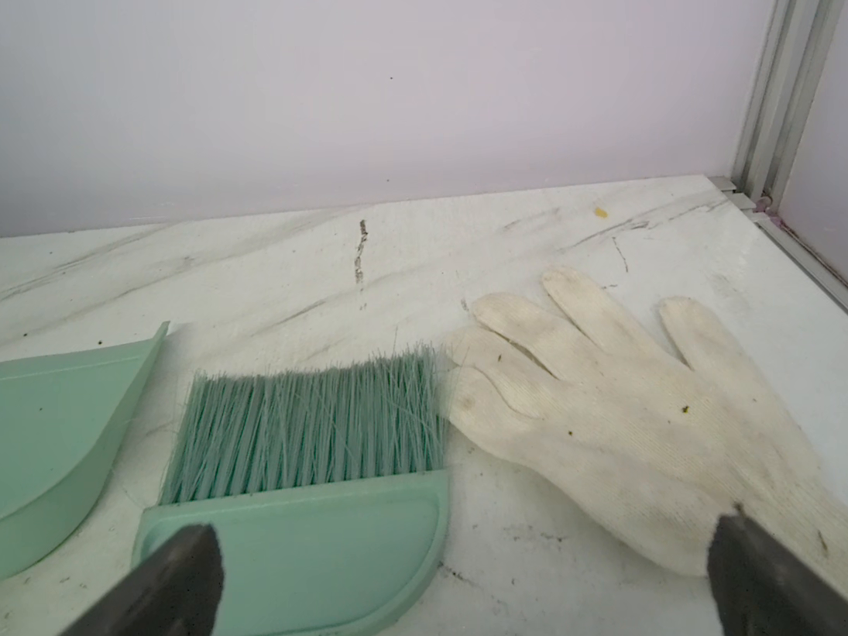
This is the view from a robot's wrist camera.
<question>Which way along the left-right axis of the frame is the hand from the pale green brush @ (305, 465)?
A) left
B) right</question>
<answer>B) right</answer>
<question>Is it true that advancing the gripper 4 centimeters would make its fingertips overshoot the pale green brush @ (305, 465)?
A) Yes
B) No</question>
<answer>B) No</answer>
